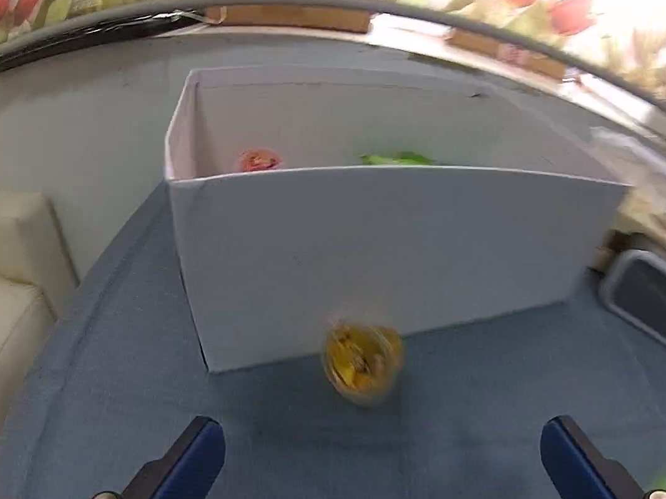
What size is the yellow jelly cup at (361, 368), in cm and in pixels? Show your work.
Real size: about 4.3 cm
Opposite edges: (358, 404), (365, 326)
Size in the image = sqrt((365 - 358)^2 + (404 - 326)^2) = 78 px
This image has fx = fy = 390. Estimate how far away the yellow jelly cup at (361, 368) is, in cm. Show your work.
Depth = focal length * real size / size in the image = 390 * 4.3 / 78 = 21.5 cm
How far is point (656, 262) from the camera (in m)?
0.267
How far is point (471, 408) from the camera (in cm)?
21.8
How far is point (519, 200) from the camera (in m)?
0.191
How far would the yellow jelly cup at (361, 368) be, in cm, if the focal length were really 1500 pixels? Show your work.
Depth = focal length * real size / size in the image = 1500 * 4.3 / 78 = 82.7 cm
